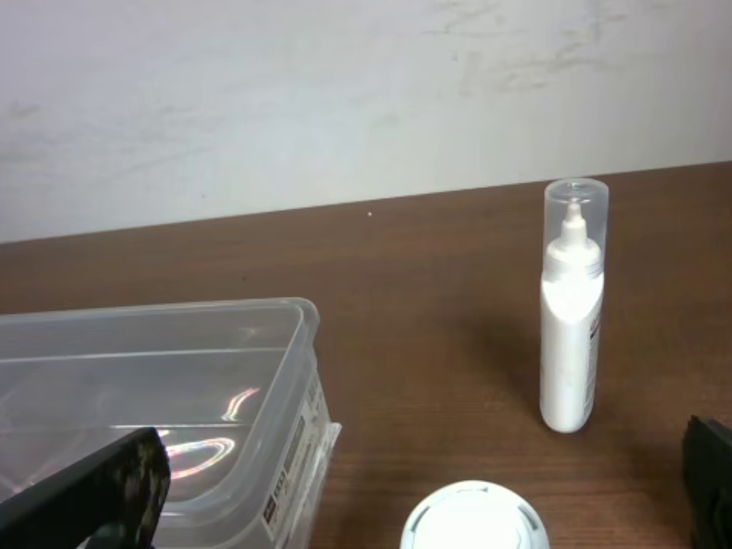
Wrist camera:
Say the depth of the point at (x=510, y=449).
Estimated at 28.5 centimeters.
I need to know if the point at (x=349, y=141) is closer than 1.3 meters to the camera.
Yes.
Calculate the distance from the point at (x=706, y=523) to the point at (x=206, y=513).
Approximately 16.2 centimeters.
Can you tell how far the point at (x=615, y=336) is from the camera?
I'd say 34.2 centimeters.
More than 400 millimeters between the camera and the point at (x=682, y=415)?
No.
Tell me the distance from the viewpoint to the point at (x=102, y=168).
67.1 centimeters.
